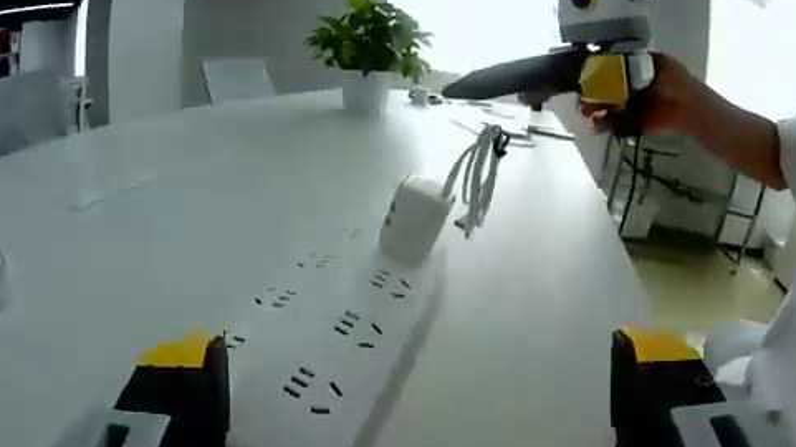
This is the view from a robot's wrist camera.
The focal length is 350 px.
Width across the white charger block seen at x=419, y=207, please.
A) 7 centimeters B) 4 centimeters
B
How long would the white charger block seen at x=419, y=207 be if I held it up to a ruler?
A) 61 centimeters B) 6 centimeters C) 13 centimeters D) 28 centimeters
B
